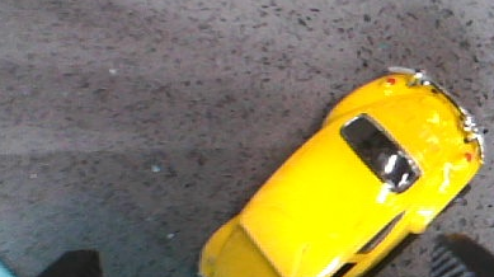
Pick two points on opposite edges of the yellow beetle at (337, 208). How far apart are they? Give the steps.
Physical span ≈ 4.3 cm
Endpoints: (287, 161), (385, 254)
Span in pixels = √((385 - 287)² + (254 - 161)²) = 135 px
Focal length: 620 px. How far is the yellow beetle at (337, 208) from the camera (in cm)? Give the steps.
Depth = focal length × physical span / span in pixels = 620 × 4.3 / 135 = 19.7 cm
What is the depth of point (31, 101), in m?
0.317
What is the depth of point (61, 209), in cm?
30.8
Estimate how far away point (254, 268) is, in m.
0.200
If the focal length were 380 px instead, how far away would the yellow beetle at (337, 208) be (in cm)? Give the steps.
Depth = focal length × physical span / span in pixels = 380 × 4.3 / 135 = 12.1 cm
